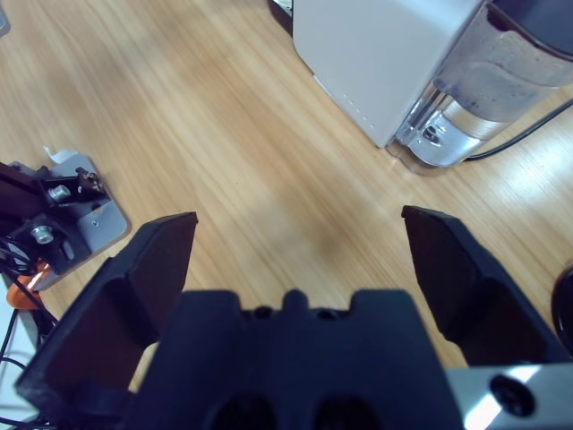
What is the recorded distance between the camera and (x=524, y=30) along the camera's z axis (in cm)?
13.8

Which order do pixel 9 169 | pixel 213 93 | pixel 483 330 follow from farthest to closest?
pixel 213 93 > pixel 9 169 > pixel 483 330

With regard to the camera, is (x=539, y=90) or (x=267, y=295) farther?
(x=267, y=295)

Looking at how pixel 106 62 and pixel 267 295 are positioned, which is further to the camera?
pixel 106 62

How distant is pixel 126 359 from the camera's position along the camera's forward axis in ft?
0.25

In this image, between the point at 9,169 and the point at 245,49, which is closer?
the point at 9,169

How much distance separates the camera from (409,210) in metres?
0.12

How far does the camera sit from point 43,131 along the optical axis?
30.3cm

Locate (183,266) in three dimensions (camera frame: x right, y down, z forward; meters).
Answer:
(-0.045, 0.016, 0.109)

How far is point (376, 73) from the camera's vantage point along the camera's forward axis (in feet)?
0.79

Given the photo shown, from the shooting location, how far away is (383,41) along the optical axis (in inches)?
8.44

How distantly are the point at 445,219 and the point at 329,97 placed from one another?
0.908 ft

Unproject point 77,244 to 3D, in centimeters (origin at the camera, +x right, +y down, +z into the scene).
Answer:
(-21.2, 1.6, 25.8)

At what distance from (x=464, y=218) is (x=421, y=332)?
290mm

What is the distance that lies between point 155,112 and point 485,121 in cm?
33.3

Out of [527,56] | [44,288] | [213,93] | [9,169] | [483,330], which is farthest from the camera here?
[213,93]

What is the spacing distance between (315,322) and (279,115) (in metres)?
0.30

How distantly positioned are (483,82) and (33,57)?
1.667ft

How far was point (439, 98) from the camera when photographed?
8.37 inches

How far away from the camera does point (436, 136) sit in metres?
0.24

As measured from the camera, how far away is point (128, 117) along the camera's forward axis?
30.9 centimetres

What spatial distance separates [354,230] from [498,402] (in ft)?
0.79

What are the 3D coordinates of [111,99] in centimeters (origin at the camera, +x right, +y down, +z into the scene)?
(-21.8, -15.3, 31.4)
